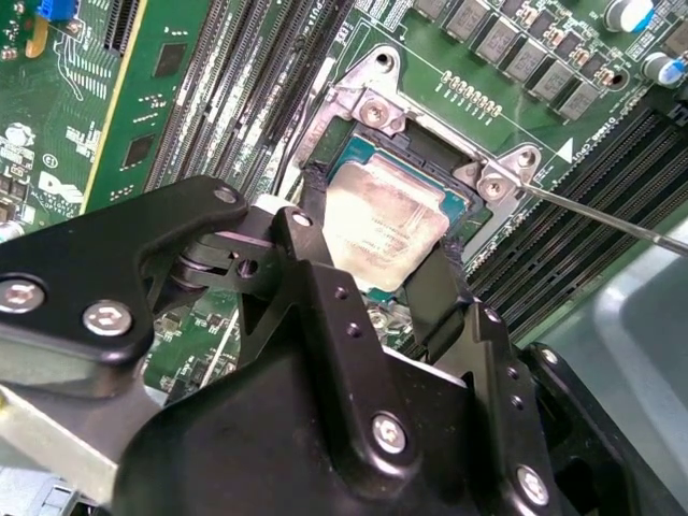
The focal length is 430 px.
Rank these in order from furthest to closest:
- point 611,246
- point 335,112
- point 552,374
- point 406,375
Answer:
point 611,246, point 335,112, point 552,374, point 406,375

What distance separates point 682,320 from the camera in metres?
0.14

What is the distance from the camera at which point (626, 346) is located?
0.494 ft

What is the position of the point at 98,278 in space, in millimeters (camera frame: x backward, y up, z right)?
(-66, -4, -38)

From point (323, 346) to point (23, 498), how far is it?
231mm

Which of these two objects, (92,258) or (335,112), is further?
(335,112)

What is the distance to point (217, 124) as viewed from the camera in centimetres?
13.6

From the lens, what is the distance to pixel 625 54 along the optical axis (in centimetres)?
12.1

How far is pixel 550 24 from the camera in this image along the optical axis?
0.383ft

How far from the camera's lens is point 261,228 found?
0.352 feet

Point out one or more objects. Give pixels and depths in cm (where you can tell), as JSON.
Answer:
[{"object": "thin silvery wire lever", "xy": [602, 215]}, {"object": "small flat square cpu", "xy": [387, 205], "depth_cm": 13.9}]

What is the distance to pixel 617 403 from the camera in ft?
0.47

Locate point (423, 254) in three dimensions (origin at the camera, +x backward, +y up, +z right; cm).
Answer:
(-14.9, 0.1, 2.8)

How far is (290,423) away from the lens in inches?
2.49

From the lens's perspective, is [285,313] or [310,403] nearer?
[310,403]

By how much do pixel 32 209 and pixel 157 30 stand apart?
4.01 inches

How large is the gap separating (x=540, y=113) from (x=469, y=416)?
0.316ft

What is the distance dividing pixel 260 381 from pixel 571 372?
8.6 cm
